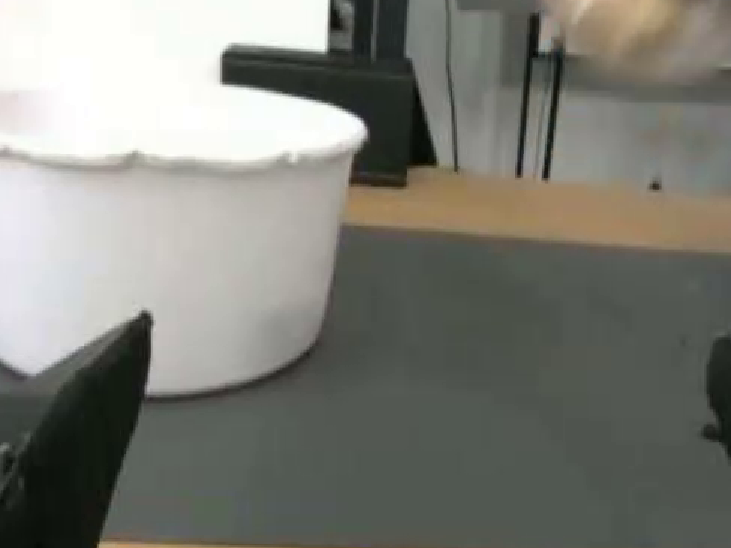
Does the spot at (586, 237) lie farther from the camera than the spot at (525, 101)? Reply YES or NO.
NO
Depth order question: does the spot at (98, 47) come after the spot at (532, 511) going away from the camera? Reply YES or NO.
YES
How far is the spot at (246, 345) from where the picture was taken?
13.7 inches
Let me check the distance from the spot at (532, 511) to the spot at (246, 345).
5.7 inches
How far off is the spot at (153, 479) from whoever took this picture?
11.4 inches
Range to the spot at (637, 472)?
12.6 inches
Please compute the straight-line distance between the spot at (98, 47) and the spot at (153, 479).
26.2 inches
